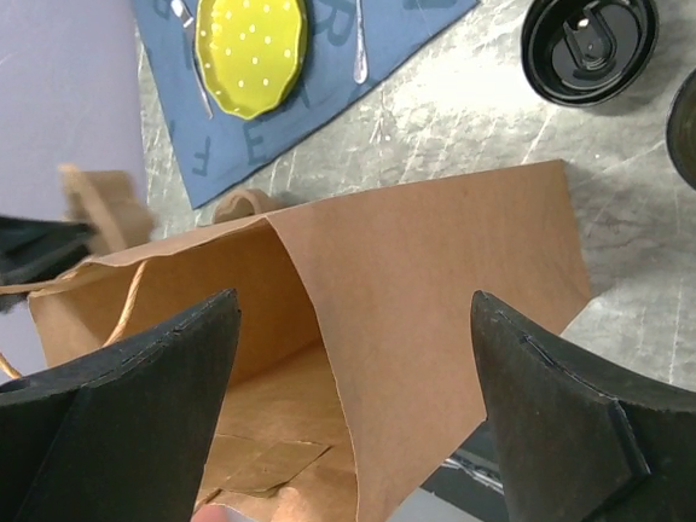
Distance, please: fingertips to the metal spoon at pixel (361, 58).
approx. 0.399 m

Compute the distance between the fingertips and the black lid at pixel (590, 32).
approx. 0.300 m

